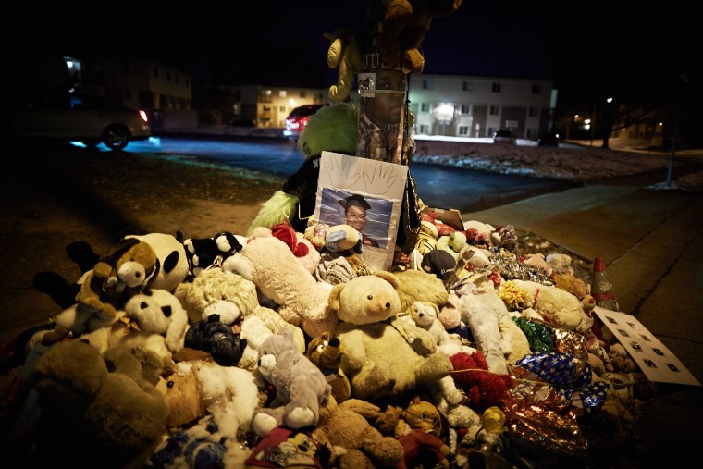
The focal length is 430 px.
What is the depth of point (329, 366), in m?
2.270
